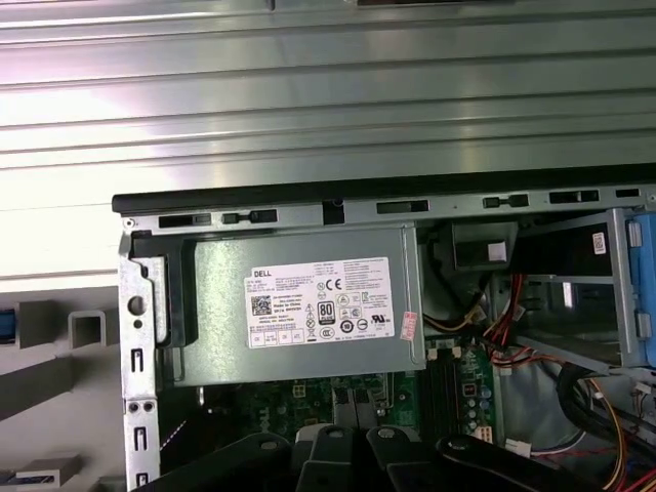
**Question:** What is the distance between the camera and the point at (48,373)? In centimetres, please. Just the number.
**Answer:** 33.1

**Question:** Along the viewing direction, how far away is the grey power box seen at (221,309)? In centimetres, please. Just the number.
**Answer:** 21.4

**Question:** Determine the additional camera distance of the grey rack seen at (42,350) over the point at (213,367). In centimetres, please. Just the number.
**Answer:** 14.7

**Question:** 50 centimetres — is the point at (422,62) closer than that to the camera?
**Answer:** yep

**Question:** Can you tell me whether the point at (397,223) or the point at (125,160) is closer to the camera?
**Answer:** point at (397,223)

